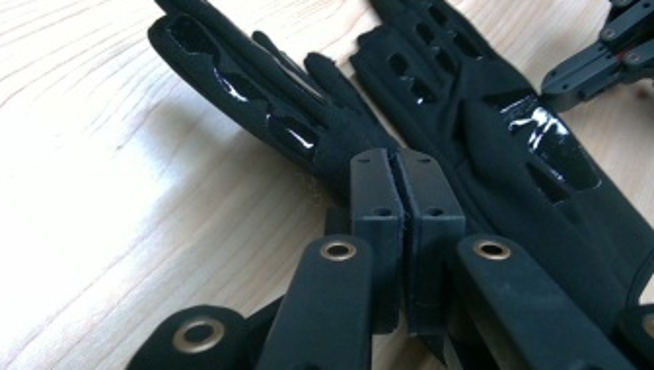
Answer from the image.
**Question:** Say the depth of pixel x=154, y=145. [millimetres] Leave out the unit.
**Answer:** 163

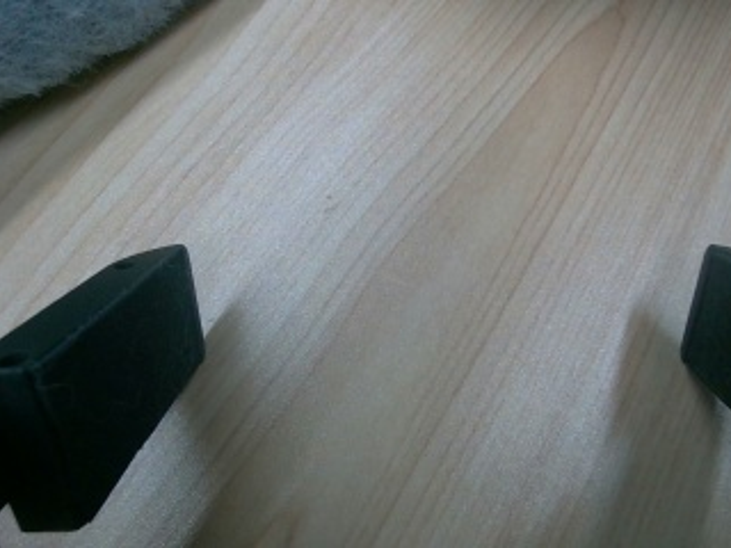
**Question:** Say the depth of pixel x=371, y=405. [millimetres] Leave out the unit.
**Answer:** 94

